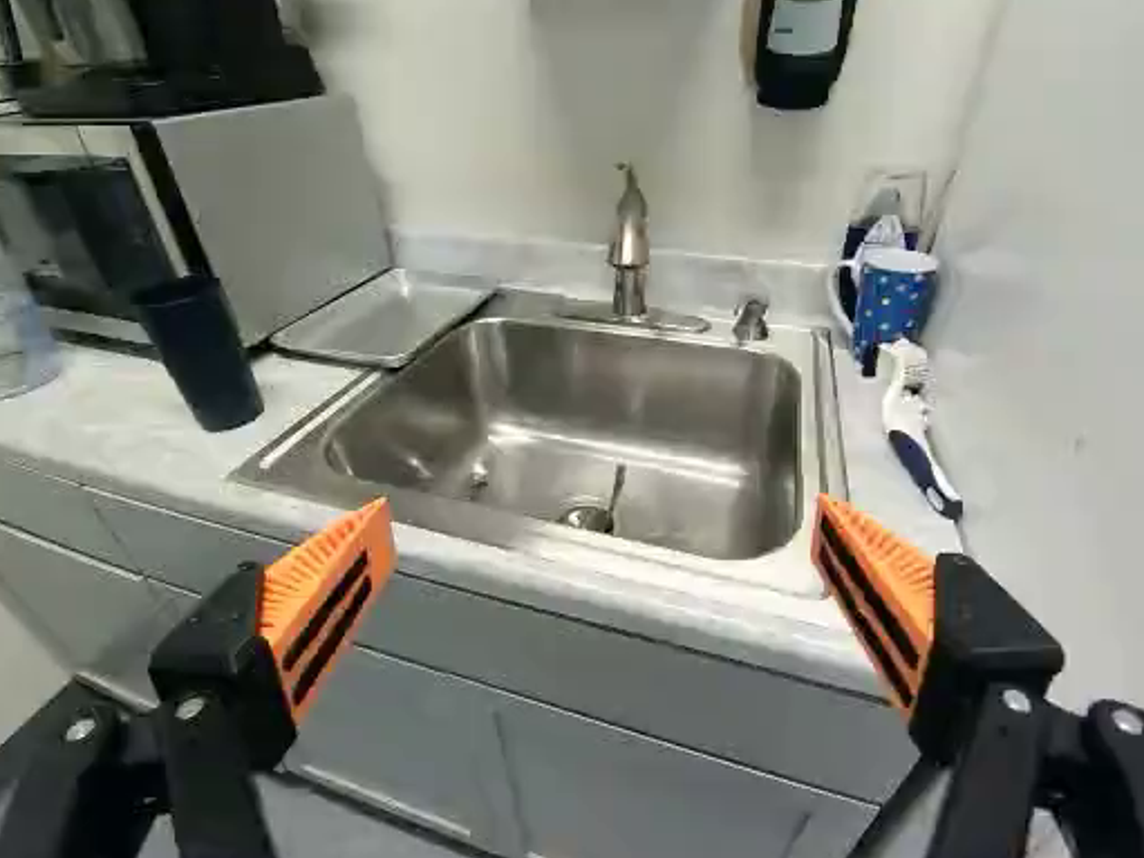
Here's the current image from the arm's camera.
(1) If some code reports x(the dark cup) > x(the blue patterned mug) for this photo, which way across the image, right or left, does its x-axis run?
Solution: Left.
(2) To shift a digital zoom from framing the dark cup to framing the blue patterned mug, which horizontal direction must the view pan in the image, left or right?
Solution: Right.
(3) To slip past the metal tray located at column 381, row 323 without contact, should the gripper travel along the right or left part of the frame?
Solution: Right.
